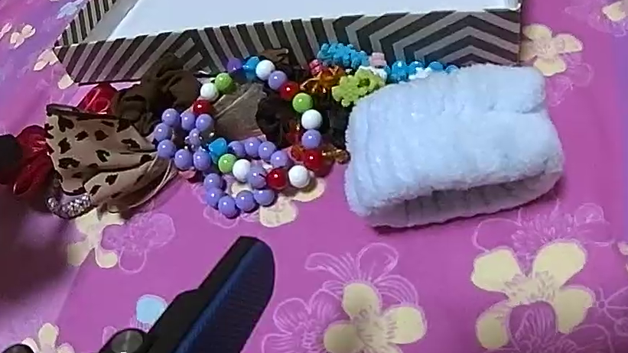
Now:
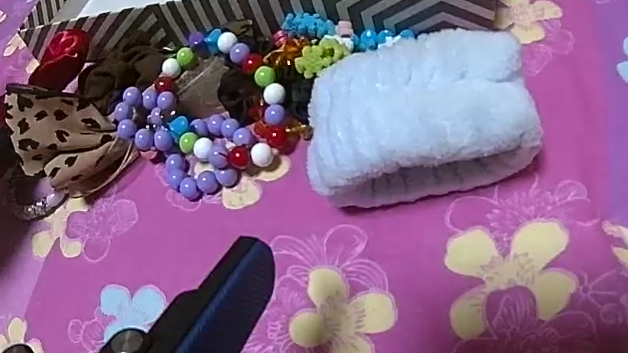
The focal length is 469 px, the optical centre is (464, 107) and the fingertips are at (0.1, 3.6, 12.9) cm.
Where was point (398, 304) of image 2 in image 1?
[428, 317]
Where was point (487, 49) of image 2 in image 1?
[514, 83]
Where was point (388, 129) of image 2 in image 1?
[423, 155]
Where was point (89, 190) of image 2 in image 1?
[126, 206]
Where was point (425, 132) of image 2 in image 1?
[457, 158]
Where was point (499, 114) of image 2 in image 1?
[525, 142]
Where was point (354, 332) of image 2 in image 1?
[386, 343]
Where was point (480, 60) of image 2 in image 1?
[508, 94]
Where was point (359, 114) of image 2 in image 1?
[396, 141]
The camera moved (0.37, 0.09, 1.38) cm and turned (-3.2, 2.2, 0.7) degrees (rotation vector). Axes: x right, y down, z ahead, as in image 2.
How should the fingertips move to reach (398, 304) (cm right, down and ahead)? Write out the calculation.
Same point in image 1: (428, 317)
Lens distortion: too large to triangulate
Estimated depth ~ 14.7 cm
Right of the camera ~ -2.2 cm
Down from the camera ~ 6.6 cm
Offset = (right, down, depth) - fingertips = (-2.2, 6.6, 14.7) - (0.1, 3.6, 12.9) = (-2.3, 3.0, 1.8) cm
Would the fingertips close on that exact spot? no
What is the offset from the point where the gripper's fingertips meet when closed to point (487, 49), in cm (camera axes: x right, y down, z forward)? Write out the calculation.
Same point in image 1: (514, 83)
Lens distortion: small
Without the rotation = (514, 83) rotated by (3.2, -2.2, -0.7) degrees = (496, 56)
Disparity in x = 496 - 487 = 9 px, too small to triangulate
Estimated depth ~ 15.3 cm
Right of the camera = (x - centre x) * depth / focal length = (487 - 464) * 15.3 / 469 = 0.8 cm
Down from the camera = (y - centre y) * depth / focal length = (49 - 107) * 15.3 / 469 = -1.9 cm
Offset = (right, down, depth) - fingertips = (0.8, -1.9, 15.3) - (0.1, 3.6, 12.9) = (0.7, -5.5, 2.4) cm
Would the fingertips close on that exact spot? no
